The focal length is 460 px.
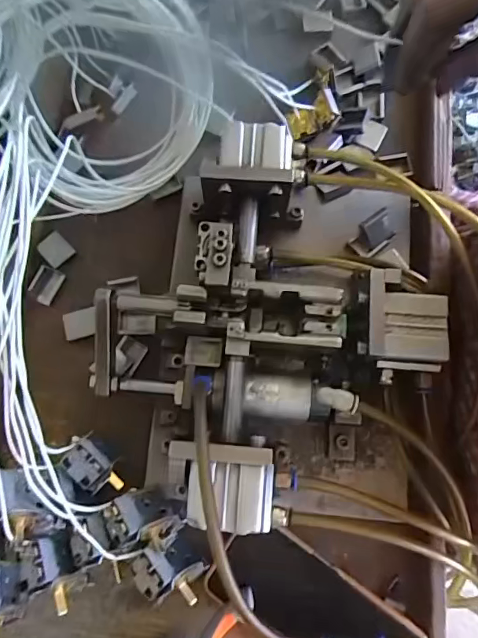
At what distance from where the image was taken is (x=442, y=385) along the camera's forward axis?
1.303 feet

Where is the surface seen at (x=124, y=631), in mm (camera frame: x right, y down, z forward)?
(-93, 253, 376)

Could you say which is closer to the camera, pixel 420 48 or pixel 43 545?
pixel 420 48

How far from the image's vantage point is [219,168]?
370 mm

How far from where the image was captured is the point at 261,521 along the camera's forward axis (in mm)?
314

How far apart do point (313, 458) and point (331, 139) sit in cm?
30.4

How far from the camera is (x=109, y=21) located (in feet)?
1.103

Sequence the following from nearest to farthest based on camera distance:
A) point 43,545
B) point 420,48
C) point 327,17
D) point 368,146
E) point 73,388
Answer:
point 420,48 → point 43,545 → point 73,388 → point 368,146 → point 327,17

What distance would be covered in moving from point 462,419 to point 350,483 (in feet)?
0.354

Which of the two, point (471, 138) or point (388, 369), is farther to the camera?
point (471, 138)

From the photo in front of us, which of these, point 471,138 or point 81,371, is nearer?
point 81,371

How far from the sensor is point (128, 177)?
41.8 centimetres

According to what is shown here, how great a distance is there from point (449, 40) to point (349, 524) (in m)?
0.326

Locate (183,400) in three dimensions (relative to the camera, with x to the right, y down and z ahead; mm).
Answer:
(-44, 65, 370)

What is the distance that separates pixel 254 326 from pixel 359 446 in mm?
136

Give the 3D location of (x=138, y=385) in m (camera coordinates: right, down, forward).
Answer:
(-0.083, 0.055, 0.384)

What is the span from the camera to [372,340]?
358mm

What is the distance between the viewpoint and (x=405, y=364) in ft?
1.209

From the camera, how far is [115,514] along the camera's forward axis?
0.342 meters

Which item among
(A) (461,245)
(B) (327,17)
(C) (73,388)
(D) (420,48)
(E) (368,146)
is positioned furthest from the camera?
(B) (327,17)

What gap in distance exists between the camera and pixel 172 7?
0.346 m

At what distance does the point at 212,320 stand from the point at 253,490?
0.435ft

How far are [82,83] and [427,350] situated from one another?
41.7 cm
